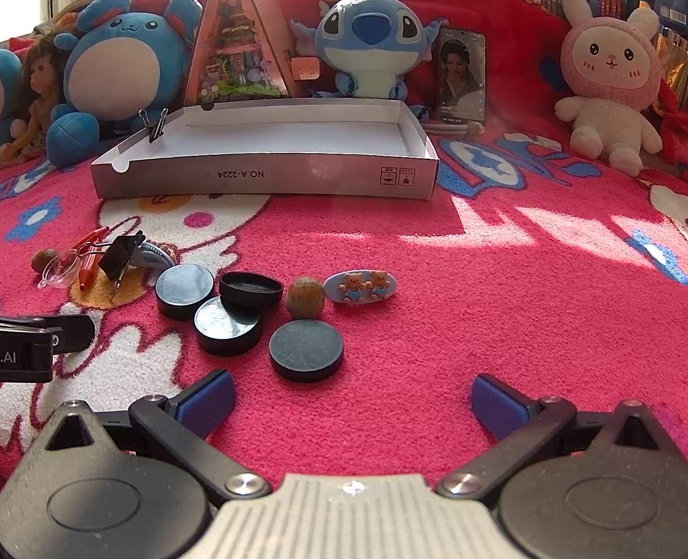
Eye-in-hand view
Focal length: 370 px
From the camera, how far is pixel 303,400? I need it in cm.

Approx. 14.7 centimeters

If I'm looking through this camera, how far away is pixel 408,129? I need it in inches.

Approx. 15.5 inches

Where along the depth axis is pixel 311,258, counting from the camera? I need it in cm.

Approx. 22.5 centimeters

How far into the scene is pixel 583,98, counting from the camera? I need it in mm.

Approx. 427 millimeters

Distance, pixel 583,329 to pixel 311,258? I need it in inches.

Approx. 6.5 inches

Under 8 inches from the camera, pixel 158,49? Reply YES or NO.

NO

